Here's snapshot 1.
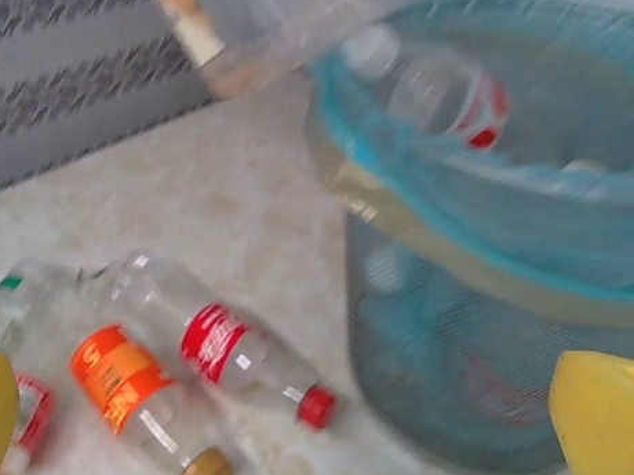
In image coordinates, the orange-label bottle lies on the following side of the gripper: left.
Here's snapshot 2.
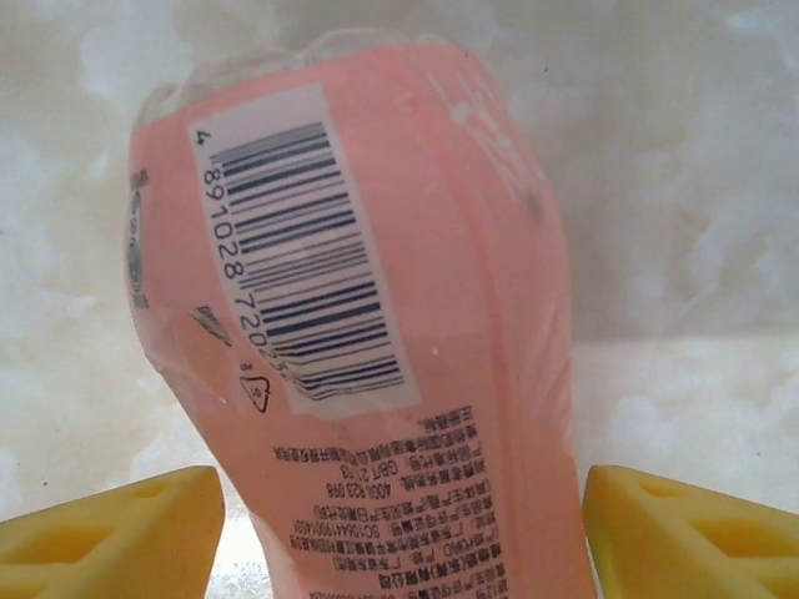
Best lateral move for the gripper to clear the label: right.
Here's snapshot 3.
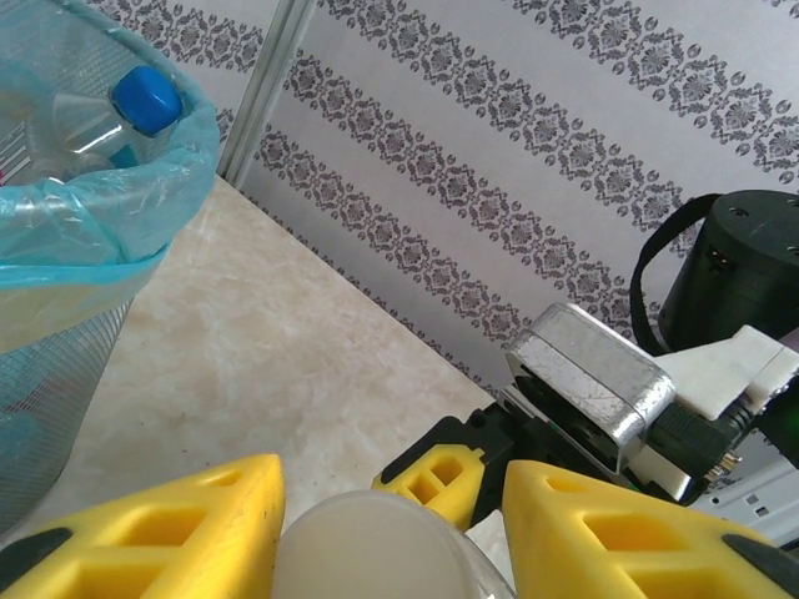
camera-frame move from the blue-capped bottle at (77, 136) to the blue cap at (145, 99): 48 mm right, 13 mm up and 18 mm back
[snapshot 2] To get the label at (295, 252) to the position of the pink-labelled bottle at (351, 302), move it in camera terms 6 mm right, 5 mm down and 1 mm forward.
